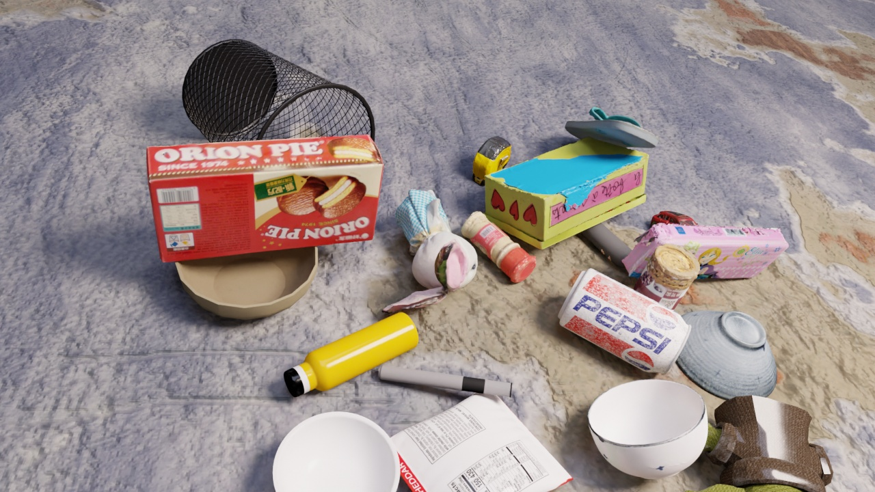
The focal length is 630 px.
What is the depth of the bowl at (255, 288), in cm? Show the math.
Edges: (182, 286), (316, 271)
Physical span ≈ 15.4 cm
Span in the image = √((316 − 182)² + (286 − 271)²) = 135 px
Depth = focal length × physical span ÷ span in the image = 630 × 15.4 ÷ 135 = 71.9 cm
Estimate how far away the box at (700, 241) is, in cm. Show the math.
Edges: (632, 249), (784, 251)
Physical span ≈ 20.4 cm
Span in the image = √((784 − 632)² + (251 − 249)²) = 152 px
Depth = focal length × physical span ÷ span in the image = 630 × 20.4 ÷ 152 = 84.6 cm
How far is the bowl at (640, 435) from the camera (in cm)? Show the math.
Edges: (589, 427), (708, 427)
Physical span ≈ 11.9 cm
Span in the image = 708 − 589 = 119 px
Depth = focal length × physical span ÷ span in the image = 630 × 11.9 ÷ 119 = 63.0 cm
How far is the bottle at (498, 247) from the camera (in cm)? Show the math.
Edges: (465, 220), (529, 275)
Physical span ≈ 11.0 cm
Span in the image = √((529 − 465)² + (275 − 220)²) = 84 px
Depth = focal length × physical span ÷ span in the image = 630 × 11.0 ÷ 84 = 82.5 cm
